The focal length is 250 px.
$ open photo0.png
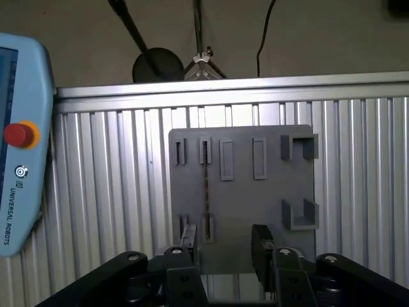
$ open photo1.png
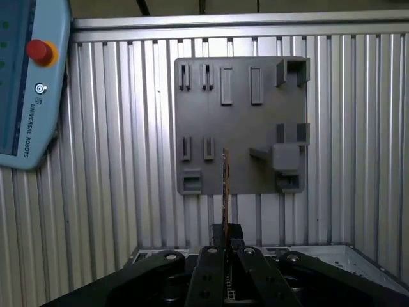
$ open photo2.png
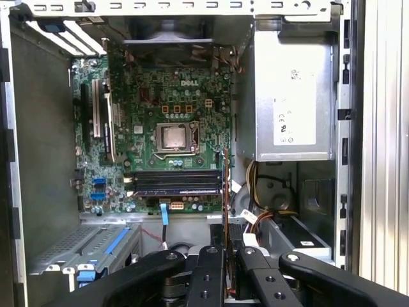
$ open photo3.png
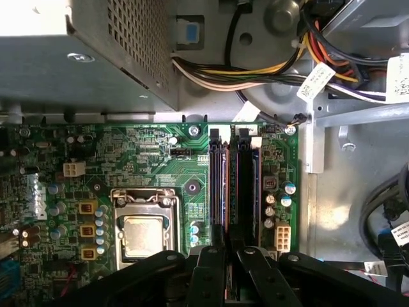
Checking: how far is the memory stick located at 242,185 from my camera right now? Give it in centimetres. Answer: 16.7 cm
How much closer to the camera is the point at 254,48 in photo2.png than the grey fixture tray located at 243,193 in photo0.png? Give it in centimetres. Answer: 11.2 cm
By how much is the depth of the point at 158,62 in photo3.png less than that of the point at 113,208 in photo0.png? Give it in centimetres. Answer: 24.0 cm
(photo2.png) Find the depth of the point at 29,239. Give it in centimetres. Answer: 28.5 cm
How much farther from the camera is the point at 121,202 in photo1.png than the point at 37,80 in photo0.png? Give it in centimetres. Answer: 9.1 cm
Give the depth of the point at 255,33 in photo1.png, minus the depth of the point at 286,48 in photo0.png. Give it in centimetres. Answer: -74.4 cm
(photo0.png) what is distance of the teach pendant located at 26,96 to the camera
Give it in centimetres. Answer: 32.2 cm
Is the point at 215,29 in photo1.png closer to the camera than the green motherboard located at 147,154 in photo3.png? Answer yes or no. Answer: no
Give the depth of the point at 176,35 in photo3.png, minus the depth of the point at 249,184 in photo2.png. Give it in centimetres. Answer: -21.2 cm
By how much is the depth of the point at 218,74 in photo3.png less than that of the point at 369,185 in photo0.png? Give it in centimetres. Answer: 18.6 cm
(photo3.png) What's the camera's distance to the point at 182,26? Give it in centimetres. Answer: 19.4 cm
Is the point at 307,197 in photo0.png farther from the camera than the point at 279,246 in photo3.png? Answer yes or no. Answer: yes
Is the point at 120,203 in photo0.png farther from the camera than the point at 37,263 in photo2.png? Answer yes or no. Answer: yes
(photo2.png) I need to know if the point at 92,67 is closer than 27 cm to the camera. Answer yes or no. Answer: no
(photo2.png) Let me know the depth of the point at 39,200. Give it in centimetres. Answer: 30.9 cm
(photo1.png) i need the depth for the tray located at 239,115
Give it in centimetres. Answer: 39.8 cm
